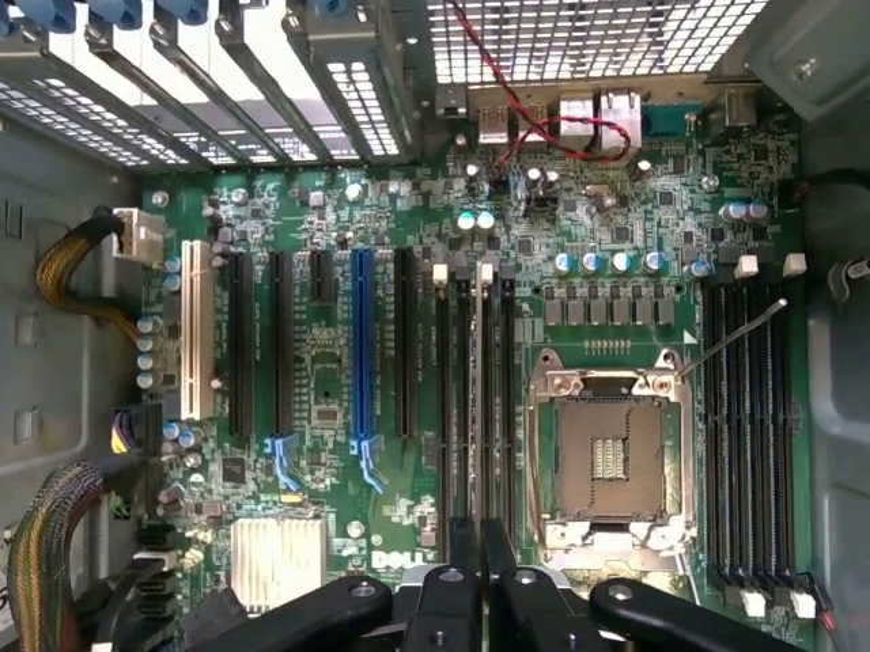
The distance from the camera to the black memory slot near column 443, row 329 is 258 mm.
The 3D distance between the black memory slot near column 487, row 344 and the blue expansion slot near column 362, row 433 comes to 73 mm.
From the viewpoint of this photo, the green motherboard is 254 mm away.
